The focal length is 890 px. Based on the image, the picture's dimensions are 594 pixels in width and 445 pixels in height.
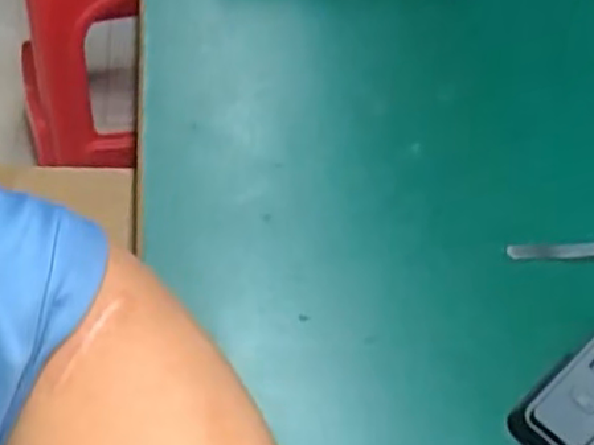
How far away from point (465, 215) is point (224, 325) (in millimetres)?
144

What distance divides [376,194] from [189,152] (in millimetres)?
109

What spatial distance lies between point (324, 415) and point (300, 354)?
0.034 m

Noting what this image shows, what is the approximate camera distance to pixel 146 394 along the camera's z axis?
31.3cm

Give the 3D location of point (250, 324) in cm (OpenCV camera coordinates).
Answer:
(-2.3, 5.0, 43.4)

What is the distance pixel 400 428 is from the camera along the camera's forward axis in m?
0.400

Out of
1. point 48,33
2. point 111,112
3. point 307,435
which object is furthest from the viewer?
point 111,112

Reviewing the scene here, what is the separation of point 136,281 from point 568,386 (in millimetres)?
190

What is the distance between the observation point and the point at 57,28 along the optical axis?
46.05 inches

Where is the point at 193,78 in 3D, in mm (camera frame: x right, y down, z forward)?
(-65, -91, 555)

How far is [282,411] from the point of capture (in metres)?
0.410

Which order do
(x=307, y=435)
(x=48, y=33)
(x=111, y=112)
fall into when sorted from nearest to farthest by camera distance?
(x=307, y=435) → (x=48, y=33) → (x=111, y=112)

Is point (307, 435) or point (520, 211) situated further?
point (520, 211)

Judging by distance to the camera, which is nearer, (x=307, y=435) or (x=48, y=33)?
(x=307, y=435)

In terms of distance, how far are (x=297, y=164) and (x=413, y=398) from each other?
5.88 inches

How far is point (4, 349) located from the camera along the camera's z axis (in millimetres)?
302

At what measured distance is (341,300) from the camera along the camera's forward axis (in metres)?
0.440

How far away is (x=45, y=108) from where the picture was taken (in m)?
1.278

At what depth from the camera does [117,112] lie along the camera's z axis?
4.942 feet

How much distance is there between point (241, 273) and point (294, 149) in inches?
3.26

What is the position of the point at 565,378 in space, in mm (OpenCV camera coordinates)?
(116, 68, 390)

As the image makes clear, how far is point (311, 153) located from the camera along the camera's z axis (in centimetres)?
49.2

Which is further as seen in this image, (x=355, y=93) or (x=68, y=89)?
(x=68, y=89)
